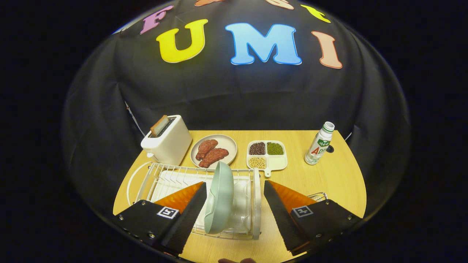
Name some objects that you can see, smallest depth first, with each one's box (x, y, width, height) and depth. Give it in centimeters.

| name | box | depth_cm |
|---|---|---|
| white green bottle | [304, 121, 31, 44] | 31.0 |
| white wire dish rack | [134, 163, 194, 77] | 37.8 |
| bread slice | [150, 115, 19, 22] | 39.4 |
| white toaster | [140, 115, 52, 50] | 39.4 |
| white divided tray | [246, 140, 41, 38] | 41.9 |
| white round plate | [190, 134, 47, 35] | 54.0 |

